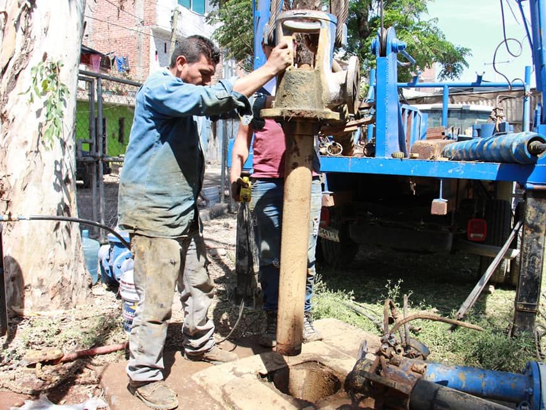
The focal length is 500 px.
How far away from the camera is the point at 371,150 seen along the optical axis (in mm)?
4546

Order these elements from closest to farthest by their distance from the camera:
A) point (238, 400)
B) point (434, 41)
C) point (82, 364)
point (238, 400), point (82, 364), point (434, 41)

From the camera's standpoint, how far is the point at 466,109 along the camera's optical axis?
7597 mm

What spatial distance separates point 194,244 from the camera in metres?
3.06

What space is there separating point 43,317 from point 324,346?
7.65ft

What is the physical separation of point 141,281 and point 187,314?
0.52 m

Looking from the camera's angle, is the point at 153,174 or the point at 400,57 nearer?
the point at 153,174

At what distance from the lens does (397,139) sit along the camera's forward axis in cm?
444

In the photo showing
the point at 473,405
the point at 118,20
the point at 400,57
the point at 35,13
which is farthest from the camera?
the point at 118,20

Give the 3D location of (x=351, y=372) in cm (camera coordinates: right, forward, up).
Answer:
(40, 252, -85)

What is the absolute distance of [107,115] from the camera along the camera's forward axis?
62.8 ft

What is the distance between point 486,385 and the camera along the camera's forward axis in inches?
85.1

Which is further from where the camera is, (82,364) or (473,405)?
(82,364)

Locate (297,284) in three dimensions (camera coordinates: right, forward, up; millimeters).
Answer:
(110, 2188, -347)

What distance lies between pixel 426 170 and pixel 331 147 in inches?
36.6

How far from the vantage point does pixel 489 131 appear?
230 inches

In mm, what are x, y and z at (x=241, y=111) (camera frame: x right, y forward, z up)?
(-160, 2546, 478)

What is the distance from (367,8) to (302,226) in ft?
47.9

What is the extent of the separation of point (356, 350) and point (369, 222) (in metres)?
1.84

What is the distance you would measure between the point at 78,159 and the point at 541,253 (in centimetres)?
493

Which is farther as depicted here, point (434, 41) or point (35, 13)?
point (434, 41)

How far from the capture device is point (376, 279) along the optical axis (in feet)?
18.2

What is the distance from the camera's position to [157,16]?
24.4 m
